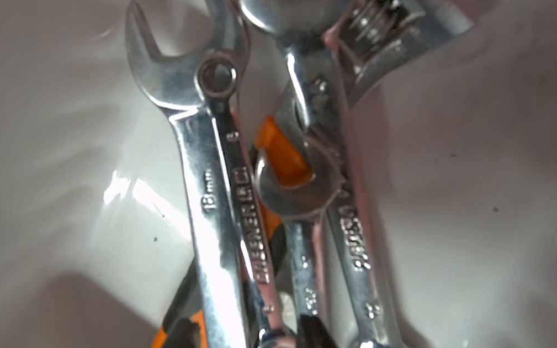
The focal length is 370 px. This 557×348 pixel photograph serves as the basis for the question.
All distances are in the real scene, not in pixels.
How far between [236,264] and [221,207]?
0.02 metres

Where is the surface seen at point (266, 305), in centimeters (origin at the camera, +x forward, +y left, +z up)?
(11.9, 0.5, -3.7)

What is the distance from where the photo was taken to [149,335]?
15.1cm

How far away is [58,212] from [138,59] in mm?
61

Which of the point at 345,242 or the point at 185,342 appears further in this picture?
the point at 345,242

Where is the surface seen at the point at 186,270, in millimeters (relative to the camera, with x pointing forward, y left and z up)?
(142, 36, -33)

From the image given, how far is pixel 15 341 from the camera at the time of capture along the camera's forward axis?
0.432ft

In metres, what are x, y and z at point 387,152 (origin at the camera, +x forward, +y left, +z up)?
(0.123, -0.034, 0.007)

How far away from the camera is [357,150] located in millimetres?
119

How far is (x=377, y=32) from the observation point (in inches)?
4.04

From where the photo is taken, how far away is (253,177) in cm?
11.2

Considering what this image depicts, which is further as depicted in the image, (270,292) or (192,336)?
(270,292)

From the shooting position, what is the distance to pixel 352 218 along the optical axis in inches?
4.78

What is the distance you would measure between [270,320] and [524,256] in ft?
0.26

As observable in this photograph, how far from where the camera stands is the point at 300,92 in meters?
0.11

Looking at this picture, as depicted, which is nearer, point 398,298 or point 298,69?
point 298,69

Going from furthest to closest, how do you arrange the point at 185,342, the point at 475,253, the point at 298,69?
the point at 475,253 > the point at 298,69 > the point at 185,342

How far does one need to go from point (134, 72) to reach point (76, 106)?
0.78 inches

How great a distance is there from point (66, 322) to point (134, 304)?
0.03m

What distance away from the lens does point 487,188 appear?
0.406 ft

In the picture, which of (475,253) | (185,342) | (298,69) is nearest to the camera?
(185,342)

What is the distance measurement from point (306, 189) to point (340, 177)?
1.1 cm

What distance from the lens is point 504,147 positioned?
0.12 m
